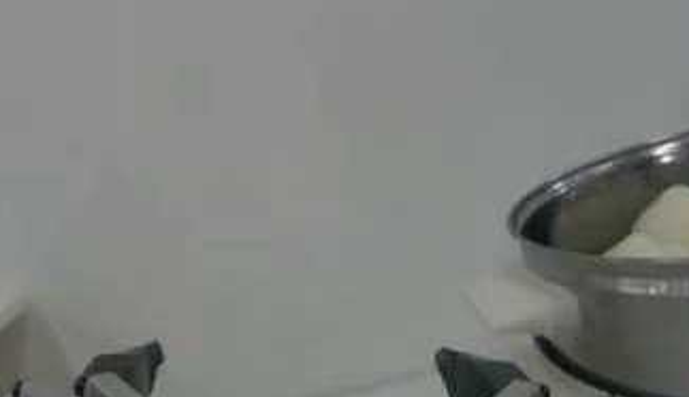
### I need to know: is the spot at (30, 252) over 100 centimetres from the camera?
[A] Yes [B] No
B

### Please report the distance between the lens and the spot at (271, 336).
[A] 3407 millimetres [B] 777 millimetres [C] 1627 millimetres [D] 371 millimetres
B

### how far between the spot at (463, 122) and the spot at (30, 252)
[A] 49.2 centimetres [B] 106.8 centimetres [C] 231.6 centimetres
A

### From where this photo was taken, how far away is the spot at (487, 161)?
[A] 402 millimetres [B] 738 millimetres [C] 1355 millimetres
B

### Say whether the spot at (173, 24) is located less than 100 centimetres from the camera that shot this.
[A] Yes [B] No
A

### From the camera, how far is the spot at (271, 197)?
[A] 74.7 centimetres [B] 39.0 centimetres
A

